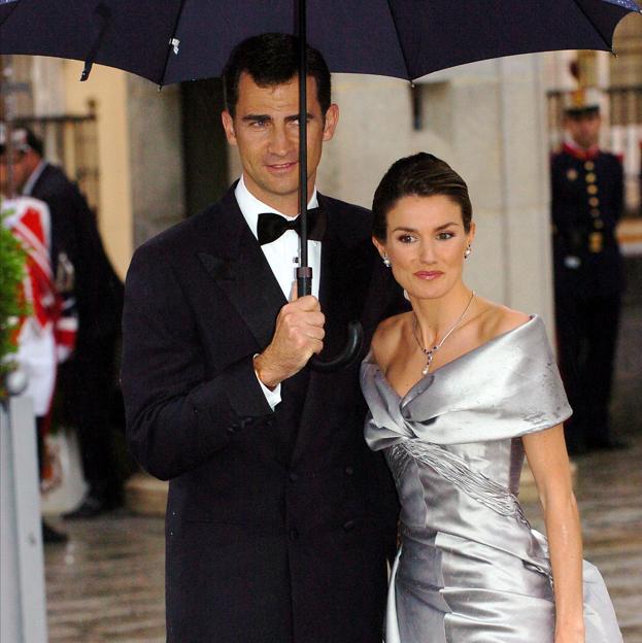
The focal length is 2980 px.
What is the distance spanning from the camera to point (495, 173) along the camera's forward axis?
14870mm

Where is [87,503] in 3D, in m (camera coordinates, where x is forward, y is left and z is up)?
(16.34, 1.28, -1.00)

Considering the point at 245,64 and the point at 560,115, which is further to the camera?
the point at 560,115

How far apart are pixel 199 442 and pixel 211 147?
951 cm

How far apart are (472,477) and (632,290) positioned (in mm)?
17342

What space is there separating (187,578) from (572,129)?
43.0ft

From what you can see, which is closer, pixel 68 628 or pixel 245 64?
pixel 245 64

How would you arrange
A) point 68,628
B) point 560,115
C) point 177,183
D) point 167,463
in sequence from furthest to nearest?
point 560,115 → point 177,183 → point 68,628 → point 167,463

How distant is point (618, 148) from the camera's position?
35.6 m

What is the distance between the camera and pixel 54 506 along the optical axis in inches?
647

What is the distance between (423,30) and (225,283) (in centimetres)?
89

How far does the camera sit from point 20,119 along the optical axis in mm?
28280

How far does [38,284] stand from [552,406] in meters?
9.26

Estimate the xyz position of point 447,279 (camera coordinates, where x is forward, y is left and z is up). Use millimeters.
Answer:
(6454, -275, 90)

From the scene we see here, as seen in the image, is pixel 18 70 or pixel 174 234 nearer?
pixel 174 234

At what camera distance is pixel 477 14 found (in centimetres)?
682

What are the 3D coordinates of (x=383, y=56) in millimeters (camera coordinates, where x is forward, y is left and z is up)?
(7225, -153, 644)

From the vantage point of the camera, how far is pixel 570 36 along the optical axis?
6.82 meters

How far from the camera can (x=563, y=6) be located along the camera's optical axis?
22.0ft

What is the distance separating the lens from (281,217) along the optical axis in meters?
6.62

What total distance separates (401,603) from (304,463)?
1.29 ft

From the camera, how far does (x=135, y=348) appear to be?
6.43 meters

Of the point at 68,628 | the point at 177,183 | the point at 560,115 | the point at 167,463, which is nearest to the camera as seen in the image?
the point at 167,463
